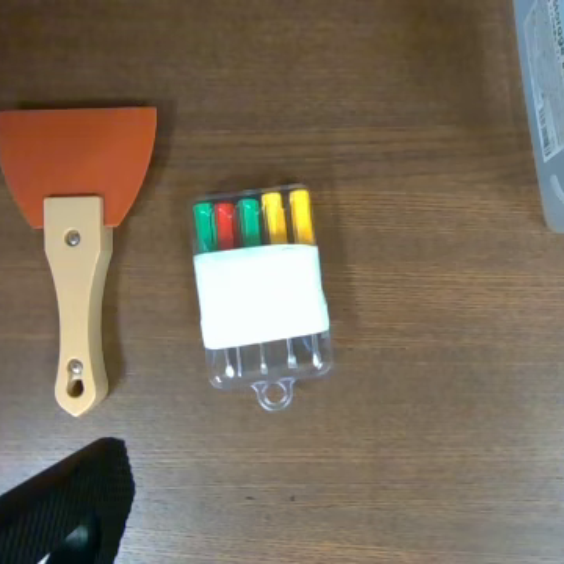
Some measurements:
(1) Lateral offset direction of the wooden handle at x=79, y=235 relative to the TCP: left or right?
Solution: left
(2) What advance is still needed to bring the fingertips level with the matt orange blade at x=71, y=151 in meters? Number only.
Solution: 0.231
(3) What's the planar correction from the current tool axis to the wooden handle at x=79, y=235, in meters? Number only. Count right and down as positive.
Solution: (-0.163, 0.034)
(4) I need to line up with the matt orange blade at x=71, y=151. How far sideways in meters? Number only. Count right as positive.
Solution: -0.168
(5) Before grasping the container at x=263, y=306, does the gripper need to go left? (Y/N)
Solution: Y
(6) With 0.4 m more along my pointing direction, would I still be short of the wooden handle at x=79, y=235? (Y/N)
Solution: N
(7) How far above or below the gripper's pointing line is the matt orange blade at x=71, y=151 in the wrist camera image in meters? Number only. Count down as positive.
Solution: -0.011
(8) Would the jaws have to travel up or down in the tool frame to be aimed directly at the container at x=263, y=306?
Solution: down
